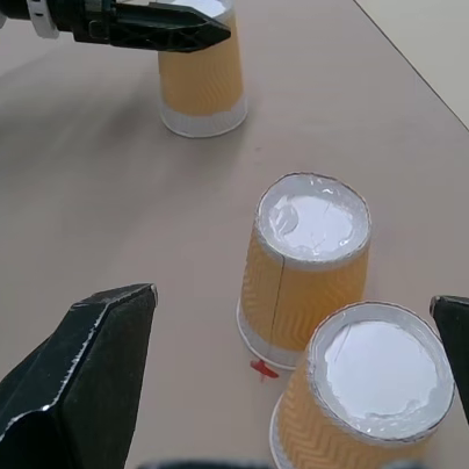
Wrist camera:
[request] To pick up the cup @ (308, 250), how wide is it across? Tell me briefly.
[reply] Somewhere near 2.3 inches.
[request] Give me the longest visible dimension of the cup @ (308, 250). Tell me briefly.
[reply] Maybe 4.2 inches.
